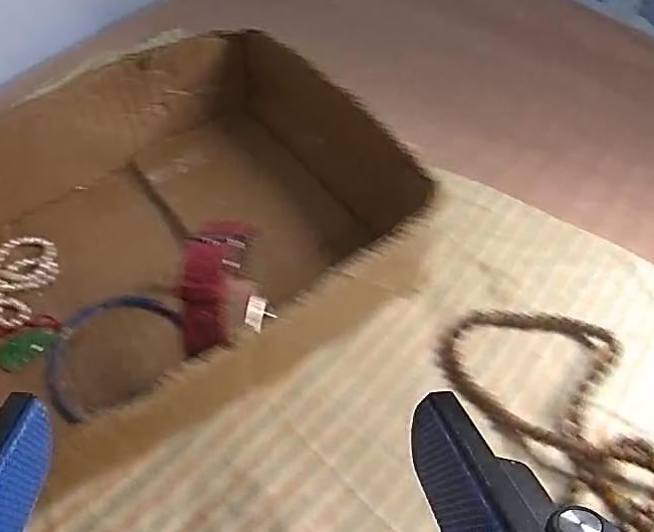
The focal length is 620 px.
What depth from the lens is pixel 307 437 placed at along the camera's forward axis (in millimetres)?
247

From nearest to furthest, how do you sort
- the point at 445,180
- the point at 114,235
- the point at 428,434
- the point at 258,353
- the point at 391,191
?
1. the point at 428,434
2. the point at 258,353
3. the point at 391,191
4. the point at 114,235
5. the point at 445,180

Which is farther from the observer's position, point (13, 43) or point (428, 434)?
point (13, 43)

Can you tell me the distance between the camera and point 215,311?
221mm

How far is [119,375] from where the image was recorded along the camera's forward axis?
0.26 meters

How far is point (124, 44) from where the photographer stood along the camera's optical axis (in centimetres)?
42.2

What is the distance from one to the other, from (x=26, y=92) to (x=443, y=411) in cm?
39.0

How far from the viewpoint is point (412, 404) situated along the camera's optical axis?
25.8 centimetres

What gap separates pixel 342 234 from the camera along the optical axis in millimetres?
307

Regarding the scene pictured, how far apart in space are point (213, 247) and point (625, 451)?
189mm

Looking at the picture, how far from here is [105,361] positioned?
259 millimetres

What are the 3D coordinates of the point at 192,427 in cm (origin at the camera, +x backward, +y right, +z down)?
(-24.7, -5.5, 6.8)

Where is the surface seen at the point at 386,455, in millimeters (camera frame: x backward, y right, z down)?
(-243, 25, 76)

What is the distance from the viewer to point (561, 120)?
38.5cm

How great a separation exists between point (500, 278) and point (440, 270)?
3.1 centimetres

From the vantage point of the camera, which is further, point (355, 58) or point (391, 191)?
point (355, 58)

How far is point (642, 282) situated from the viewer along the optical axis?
11.83 inches

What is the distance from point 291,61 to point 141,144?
0.323 feet

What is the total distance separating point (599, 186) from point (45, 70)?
38.5cm

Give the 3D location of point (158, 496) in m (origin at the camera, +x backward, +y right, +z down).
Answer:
(-0.229, -0.065, 0.093)

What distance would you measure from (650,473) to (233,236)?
0.678 ft

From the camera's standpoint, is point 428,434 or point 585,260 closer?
point 428,434

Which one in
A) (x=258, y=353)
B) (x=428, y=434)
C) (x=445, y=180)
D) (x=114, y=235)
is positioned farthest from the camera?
(x=445, y=180)
